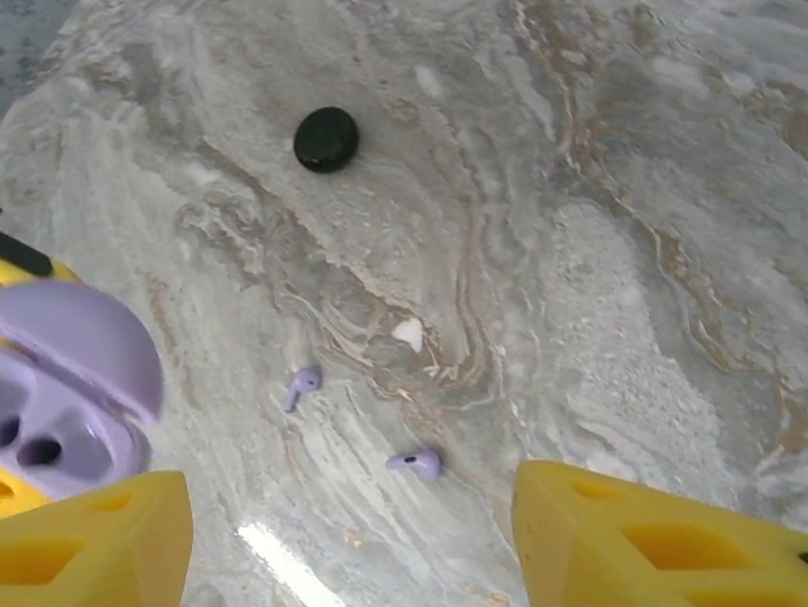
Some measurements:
Quick check: how far is the black round puck seen at (328, 139) from the tiny white fleck seen at (407, 334) (centimeters)? -> Looks like 14.8 cm.
Is the case seen at (38, 387) or the marble table seen at (591, 200) the nearer one? -> The case is closest.
How wide does the black round puck seen at (328, 139) measure (centimeters)? -> Just about 4.8 cm.
